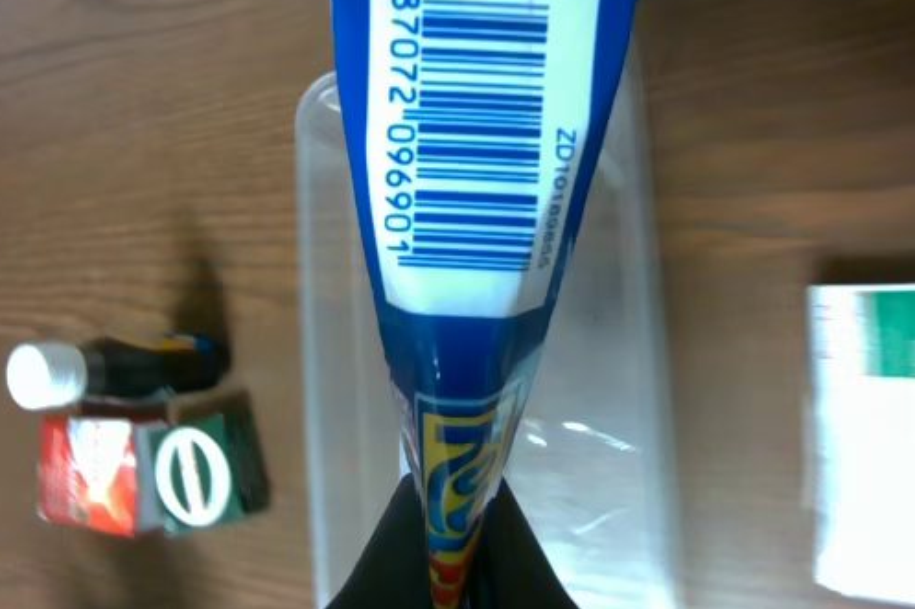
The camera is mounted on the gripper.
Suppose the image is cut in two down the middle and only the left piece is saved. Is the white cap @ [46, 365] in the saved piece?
yes
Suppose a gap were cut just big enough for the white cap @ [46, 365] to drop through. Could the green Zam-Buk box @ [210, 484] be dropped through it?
no
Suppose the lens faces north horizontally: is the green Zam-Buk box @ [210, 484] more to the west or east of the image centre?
west
